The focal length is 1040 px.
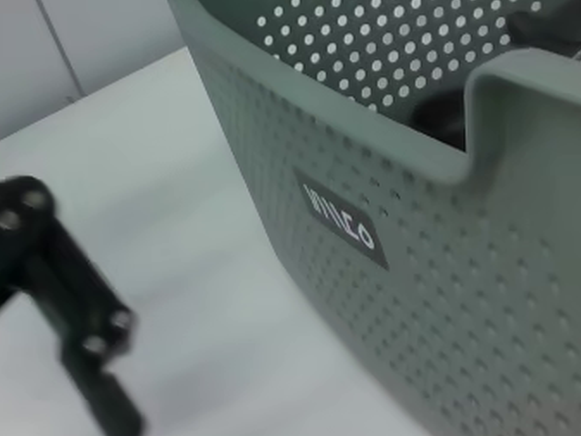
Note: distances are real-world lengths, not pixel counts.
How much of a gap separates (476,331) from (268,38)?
239 mm

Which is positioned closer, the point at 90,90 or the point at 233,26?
the point at 233,26

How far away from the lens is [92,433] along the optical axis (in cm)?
45.5

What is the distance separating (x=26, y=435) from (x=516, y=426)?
24.6 cm

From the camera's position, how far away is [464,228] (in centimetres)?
26.4

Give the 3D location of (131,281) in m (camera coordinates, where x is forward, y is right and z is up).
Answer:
(0.540, -0.082, -0.033)

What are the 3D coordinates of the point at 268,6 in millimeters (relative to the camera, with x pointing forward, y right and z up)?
(484, -10, 99)

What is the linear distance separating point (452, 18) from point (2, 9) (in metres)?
0.344

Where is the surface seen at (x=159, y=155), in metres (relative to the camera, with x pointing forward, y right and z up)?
(0.645, -0.081, 0.039)

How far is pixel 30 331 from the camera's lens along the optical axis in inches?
20.95

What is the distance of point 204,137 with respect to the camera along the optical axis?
645 millimetres

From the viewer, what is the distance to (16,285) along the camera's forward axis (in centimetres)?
31.3

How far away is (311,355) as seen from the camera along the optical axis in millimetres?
451

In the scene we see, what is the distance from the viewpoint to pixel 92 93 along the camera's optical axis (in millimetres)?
775

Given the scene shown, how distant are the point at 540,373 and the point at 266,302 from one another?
0.228 m

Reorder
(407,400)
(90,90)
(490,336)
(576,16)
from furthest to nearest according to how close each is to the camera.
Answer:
1. (90,90)
2. (576,16)
3. (407,400)
4. (490,336)

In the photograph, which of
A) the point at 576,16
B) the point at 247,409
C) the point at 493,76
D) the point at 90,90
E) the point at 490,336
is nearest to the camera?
the point at 493,76

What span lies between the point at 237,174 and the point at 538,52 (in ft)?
1.324

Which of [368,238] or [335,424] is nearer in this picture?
[368,238]

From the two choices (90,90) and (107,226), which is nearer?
(107,226)

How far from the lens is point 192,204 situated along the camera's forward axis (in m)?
0.584

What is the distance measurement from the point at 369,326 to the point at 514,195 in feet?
0.503

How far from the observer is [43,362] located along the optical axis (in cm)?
50.8
